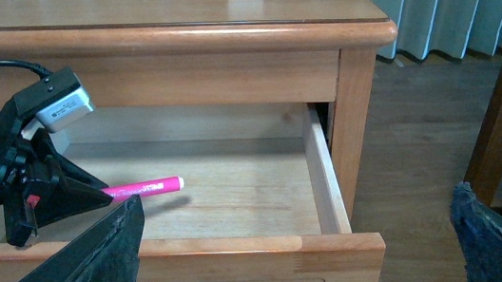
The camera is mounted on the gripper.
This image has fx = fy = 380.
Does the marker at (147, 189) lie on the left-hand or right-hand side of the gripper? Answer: left
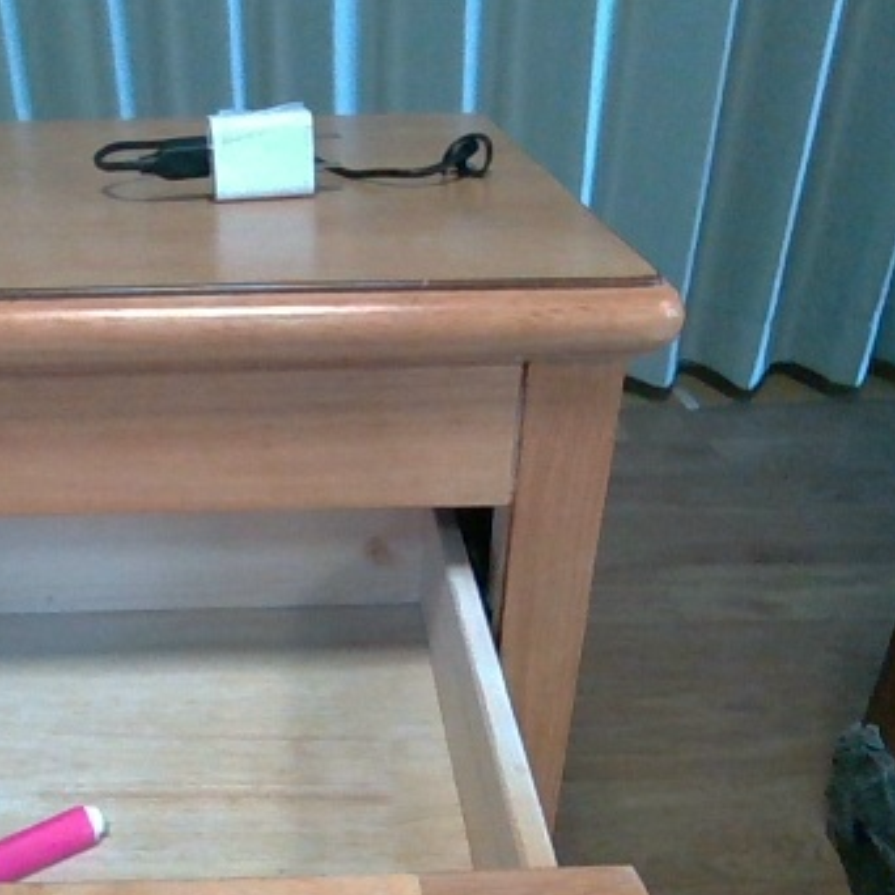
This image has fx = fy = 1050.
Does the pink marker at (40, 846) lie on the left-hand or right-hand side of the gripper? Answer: left
